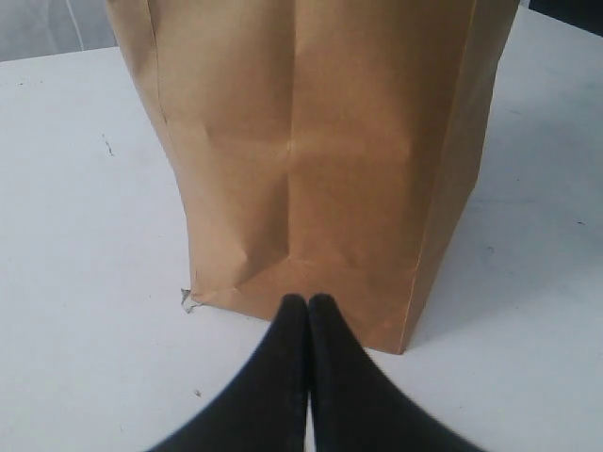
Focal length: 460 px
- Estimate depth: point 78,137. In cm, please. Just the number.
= 49.8
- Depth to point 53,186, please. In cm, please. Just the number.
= 42.4
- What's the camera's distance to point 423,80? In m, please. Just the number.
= 0.214
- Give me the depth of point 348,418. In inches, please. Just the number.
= 2.6
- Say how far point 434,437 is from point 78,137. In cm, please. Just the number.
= 51.5
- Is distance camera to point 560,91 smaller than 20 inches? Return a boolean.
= False
